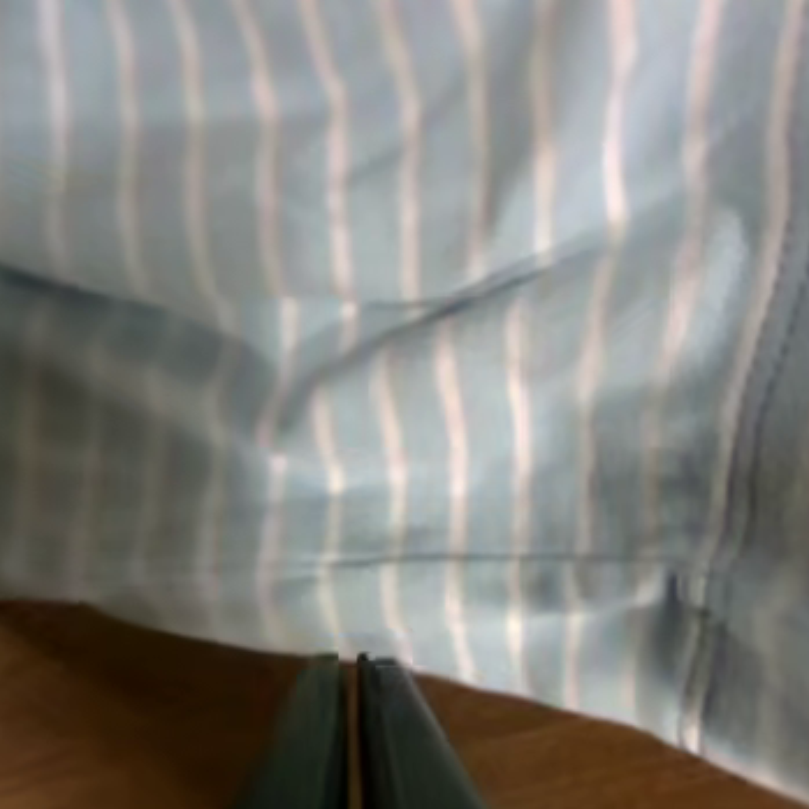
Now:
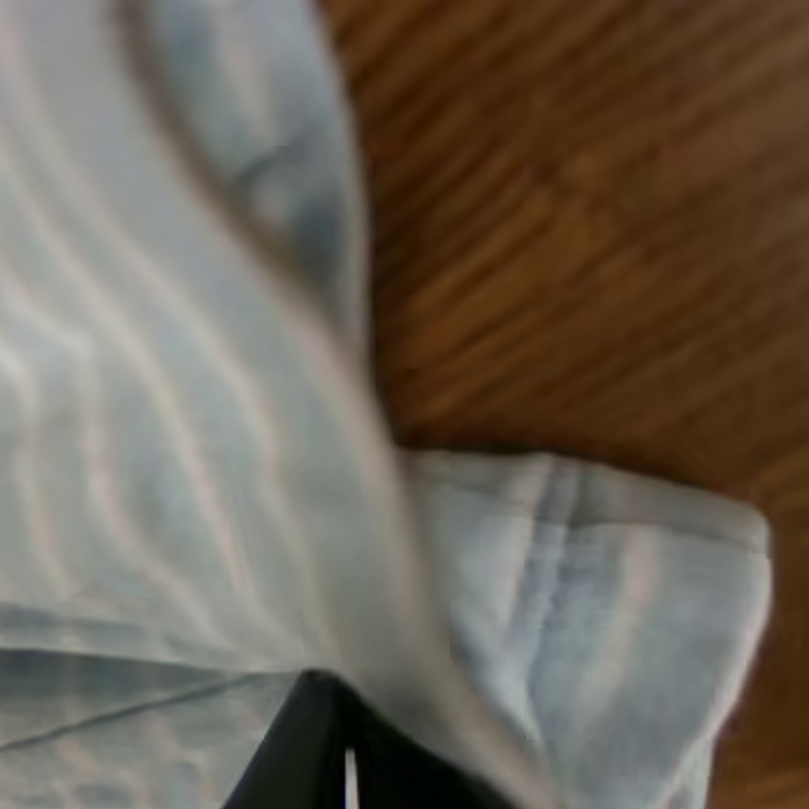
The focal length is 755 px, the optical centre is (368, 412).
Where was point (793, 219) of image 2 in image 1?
out of view
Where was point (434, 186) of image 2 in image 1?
out of view
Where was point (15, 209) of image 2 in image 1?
out of view
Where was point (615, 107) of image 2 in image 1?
out of view
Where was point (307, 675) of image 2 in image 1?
on the gripper
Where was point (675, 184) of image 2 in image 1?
out of view
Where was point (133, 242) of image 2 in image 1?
out of view
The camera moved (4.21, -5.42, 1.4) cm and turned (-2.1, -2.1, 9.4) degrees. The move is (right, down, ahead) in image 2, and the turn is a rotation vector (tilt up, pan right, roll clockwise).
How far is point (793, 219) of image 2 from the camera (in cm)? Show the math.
Same point in image 1: out of view, so can't triangulate
Depth ≈ 6.7 cm
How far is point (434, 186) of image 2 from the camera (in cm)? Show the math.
Same point in image 1: out of view, so can't triangulate
Depth ≈ 7.2 cm
